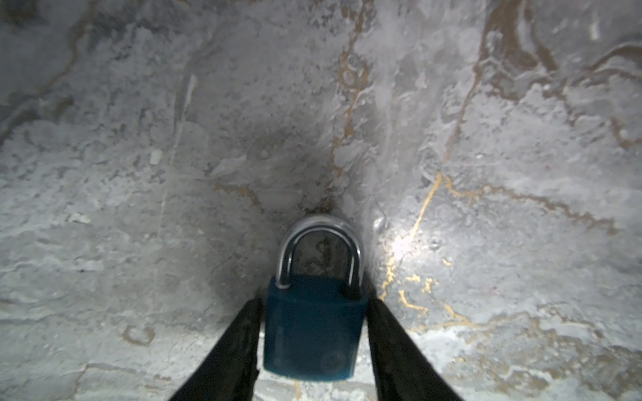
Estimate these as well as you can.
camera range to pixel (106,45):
0.073 m
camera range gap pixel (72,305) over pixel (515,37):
0.027 m
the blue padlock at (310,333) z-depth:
0.081 m
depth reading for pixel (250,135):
0.079 m
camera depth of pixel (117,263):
0.092 m
